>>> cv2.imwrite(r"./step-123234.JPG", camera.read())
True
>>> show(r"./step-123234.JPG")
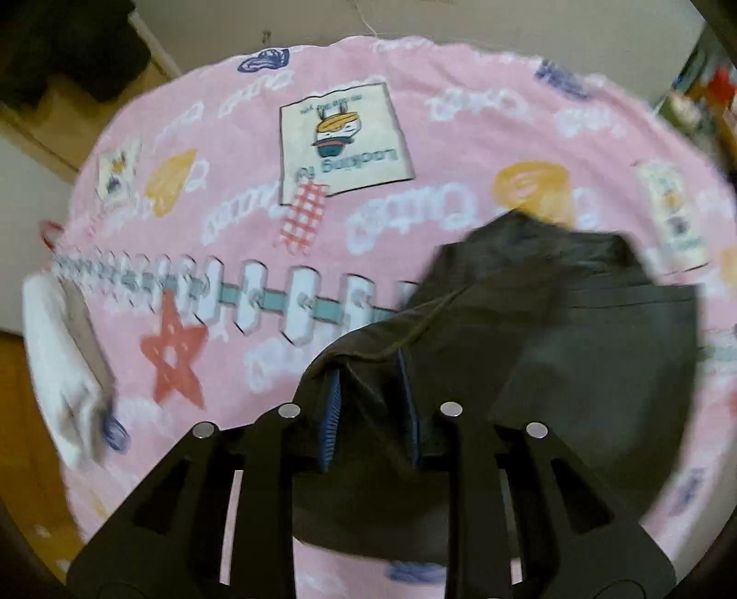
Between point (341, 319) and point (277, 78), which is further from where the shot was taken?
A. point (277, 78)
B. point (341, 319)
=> A.
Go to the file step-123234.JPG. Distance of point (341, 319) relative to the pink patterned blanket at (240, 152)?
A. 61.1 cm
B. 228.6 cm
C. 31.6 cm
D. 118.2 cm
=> C.
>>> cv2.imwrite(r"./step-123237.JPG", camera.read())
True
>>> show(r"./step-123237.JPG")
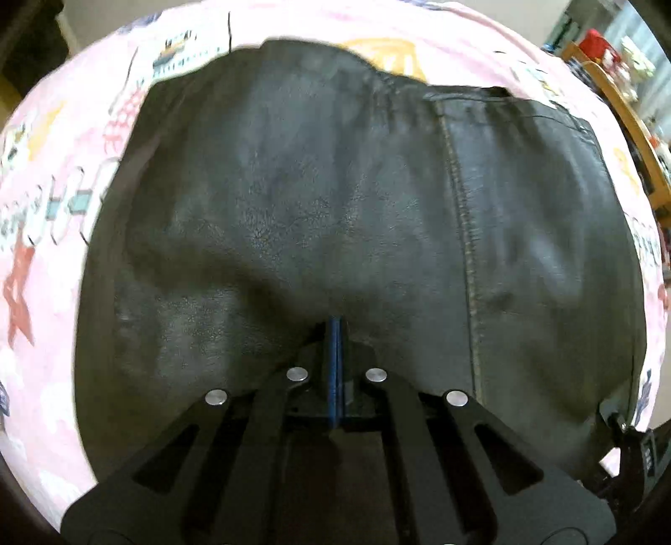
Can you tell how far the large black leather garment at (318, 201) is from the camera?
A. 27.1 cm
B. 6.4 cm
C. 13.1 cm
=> C.
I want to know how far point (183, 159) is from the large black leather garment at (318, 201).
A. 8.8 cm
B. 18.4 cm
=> A.
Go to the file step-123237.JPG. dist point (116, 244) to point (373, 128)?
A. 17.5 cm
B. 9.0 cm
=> A.
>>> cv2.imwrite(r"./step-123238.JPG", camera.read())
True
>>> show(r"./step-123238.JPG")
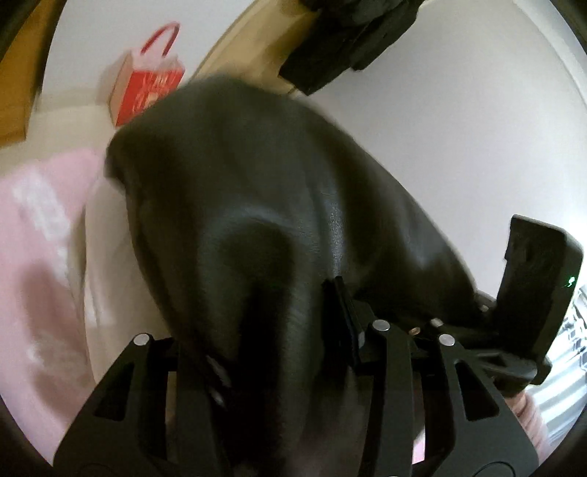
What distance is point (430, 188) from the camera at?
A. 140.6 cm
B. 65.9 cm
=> A.
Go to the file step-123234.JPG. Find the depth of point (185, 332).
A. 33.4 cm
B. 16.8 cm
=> A.
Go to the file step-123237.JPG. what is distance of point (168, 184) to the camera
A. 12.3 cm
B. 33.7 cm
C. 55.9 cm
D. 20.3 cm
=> A.
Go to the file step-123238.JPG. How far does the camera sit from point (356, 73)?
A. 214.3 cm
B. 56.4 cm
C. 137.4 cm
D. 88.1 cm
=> C.
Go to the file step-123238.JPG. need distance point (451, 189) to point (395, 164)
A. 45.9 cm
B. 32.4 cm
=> A.
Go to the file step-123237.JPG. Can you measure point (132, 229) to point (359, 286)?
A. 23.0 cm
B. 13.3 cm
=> B.
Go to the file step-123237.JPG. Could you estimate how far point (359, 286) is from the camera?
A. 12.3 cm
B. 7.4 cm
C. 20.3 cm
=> A.
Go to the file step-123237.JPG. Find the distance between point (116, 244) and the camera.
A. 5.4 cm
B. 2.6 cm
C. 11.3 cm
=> C.
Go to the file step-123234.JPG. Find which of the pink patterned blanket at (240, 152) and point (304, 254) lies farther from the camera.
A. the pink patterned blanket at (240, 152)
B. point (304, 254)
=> A.
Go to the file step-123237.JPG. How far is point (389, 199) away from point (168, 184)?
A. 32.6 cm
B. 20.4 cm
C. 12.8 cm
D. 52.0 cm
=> C.
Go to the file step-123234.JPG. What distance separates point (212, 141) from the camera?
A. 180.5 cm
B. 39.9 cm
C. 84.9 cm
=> B.
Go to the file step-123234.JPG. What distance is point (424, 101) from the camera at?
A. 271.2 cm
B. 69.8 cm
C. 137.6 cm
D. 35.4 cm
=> D.
